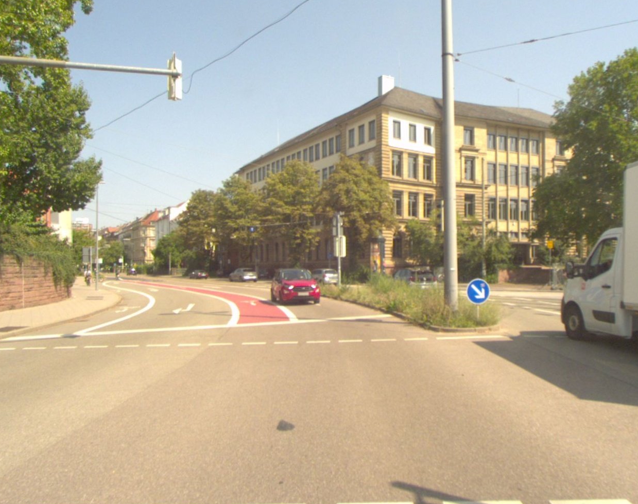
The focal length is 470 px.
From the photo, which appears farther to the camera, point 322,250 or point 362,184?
point 322,250

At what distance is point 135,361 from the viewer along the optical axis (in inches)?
362

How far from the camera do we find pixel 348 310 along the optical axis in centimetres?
1852

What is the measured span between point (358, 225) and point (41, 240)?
81.6ft

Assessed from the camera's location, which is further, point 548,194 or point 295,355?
point 548,194

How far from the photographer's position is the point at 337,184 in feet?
148

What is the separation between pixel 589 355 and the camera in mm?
8348

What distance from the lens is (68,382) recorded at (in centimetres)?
764

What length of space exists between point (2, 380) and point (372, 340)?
720 cm

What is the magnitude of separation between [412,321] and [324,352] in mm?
3441

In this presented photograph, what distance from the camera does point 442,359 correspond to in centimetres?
838

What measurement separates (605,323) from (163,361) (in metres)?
8.13

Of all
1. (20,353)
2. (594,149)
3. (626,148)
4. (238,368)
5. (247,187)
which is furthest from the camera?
(247,187)

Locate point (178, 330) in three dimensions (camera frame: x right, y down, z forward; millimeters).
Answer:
(-4067, 2312, 13714)

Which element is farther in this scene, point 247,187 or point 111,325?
point 247,187

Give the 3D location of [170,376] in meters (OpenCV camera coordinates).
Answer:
(-2.43, 2.06, 7.70)

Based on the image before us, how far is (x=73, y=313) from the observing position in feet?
64.0

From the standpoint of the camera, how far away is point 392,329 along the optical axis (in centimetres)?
1255

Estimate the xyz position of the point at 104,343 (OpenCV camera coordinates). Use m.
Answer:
(-5.32, 2.28, 11.76)

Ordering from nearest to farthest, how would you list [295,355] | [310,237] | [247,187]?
[295,355], [310,237], [247,187]

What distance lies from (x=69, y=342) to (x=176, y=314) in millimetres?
6619

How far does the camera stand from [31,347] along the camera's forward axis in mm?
11620

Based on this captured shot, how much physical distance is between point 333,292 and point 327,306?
3957 millimetres
